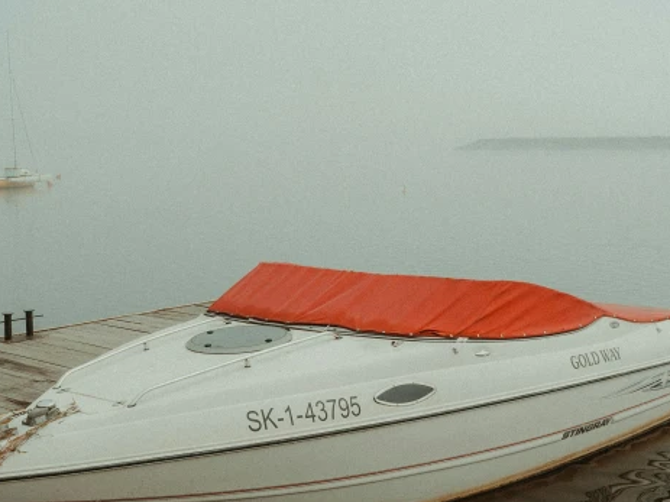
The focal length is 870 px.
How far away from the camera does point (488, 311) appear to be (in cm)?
804

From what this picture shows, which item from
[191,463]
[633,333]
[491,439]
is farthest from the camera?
[633,333]

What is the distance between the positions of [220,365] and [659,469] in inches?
196

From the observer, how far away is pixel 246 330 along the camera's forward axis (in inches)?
311

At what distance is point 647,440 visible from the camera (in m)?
9.81

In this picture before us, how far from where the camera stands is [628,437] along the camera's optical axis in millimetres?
9436

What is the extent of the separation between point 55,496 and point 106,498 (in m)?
0.35

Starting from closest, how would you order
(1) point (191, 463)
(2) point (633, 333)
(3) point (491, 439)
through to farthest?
1. (1) point (191, 463)
2. (3) point (491, 439)
3. (2) point (633, 333)

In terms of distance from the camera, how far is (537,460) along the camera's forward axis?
8250mm

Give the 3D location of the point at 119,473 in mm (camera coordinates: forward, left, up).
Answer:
(6081, 1515, -1567)

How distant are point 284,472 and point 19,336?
5.84 meters

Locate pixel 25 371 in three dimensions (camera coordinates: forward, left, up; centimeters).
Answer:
(935, 336, -131)

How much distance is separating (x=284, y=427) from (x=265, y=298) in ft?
7.53

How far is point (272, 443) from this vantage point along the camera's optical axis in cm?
645

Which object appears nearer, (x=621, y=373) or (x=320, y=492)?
(x=320, y=492)

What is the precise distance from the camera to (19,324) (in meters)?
22.7

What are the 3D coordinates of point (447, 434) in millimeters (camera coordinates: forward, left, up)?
(7283, -935, -1528)

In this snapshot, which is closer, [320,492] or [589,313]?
[320,492]

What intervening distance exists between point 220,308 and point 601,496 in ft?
13.5

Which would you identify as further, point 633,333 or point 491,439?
point 633,333

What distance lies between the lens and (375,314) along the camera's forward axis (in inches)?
312

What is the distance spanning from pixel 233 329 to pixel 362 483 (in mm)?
1896

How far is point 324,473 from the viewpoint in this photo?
6.76m
